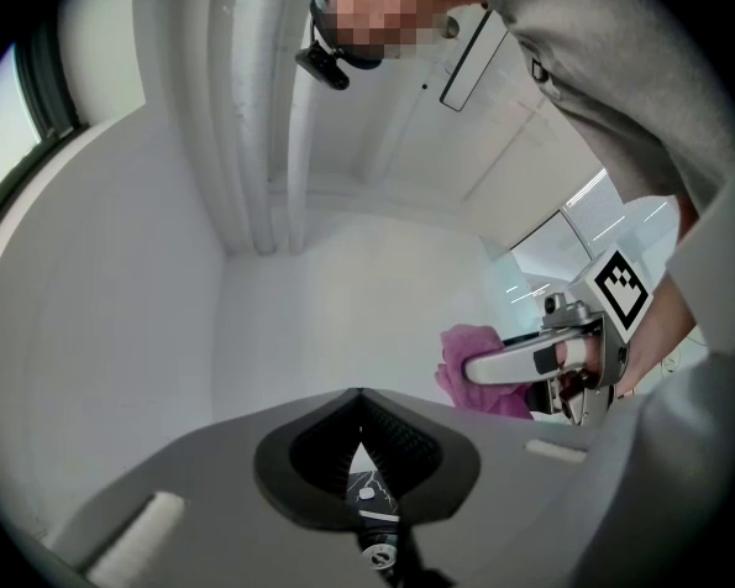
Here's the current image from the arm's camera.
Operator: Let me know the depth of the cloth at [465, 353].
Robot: The depth is 6.2 in.
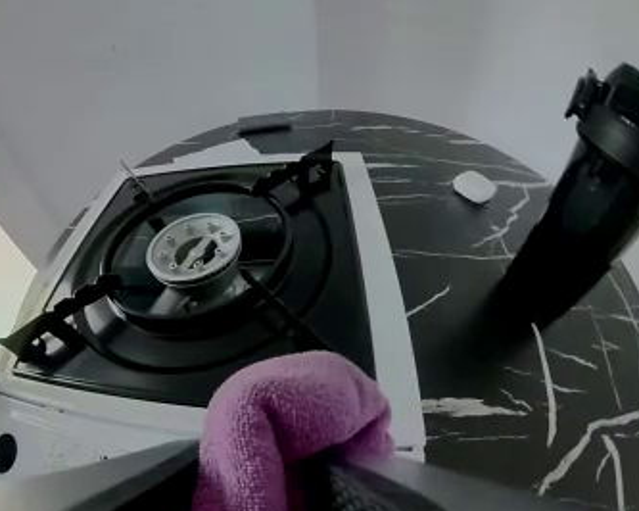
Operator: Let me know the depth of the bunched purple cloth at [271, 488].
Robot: The depth is 2.6 in.
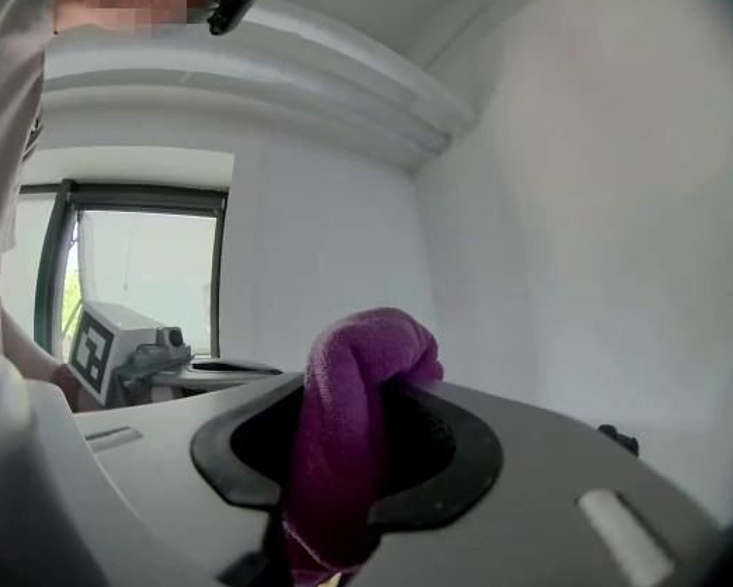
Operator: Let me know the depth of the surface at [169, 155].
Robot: The depth is 19.7 in.
